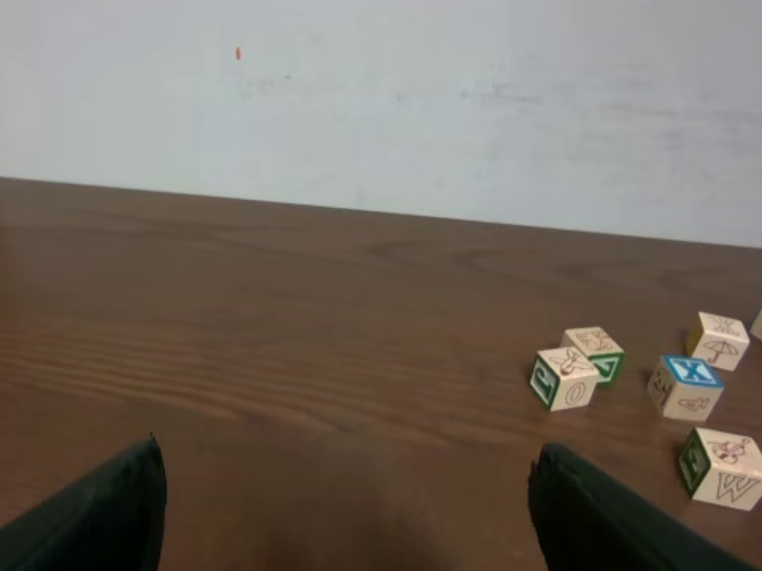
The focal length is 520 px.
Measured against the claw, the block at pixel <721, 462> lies right.
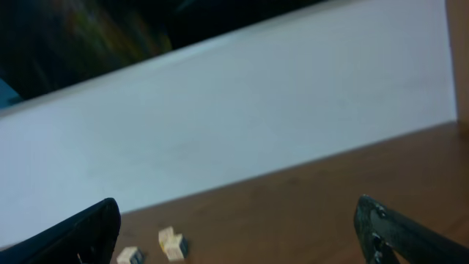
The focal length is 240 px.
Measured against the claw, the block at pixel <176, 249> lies left.
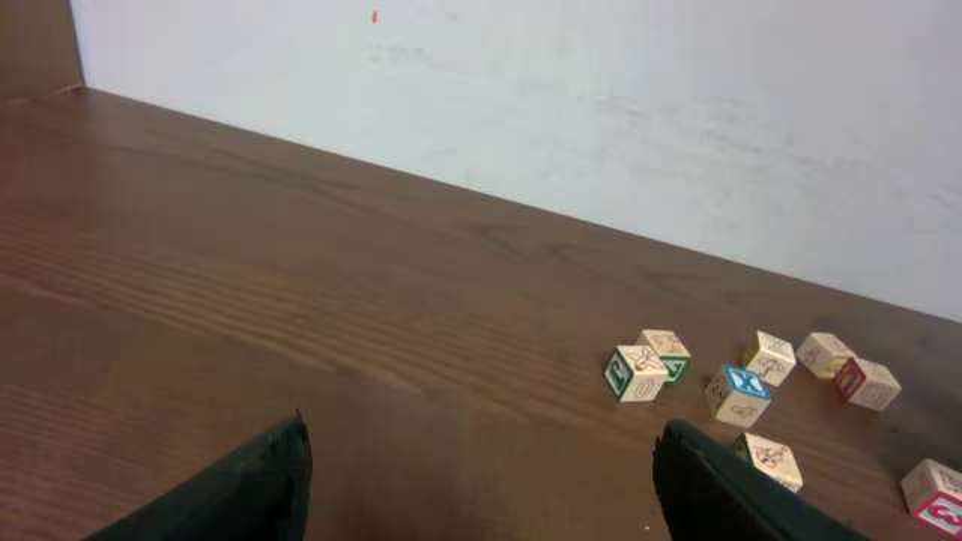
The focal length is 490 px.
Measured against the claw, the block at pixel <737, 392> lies right.
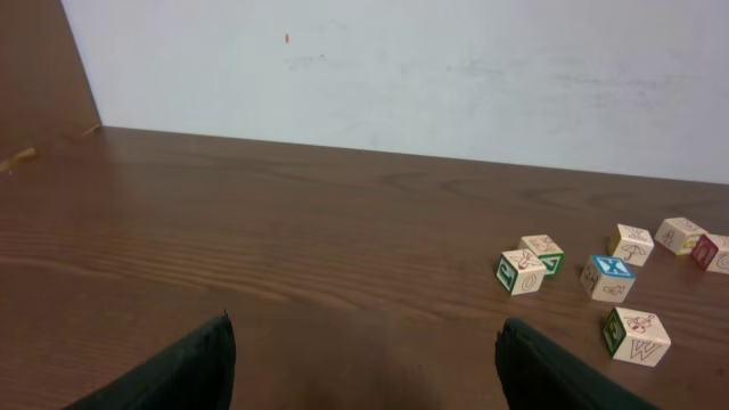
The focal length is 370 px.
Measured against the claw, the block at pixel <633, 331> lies right.
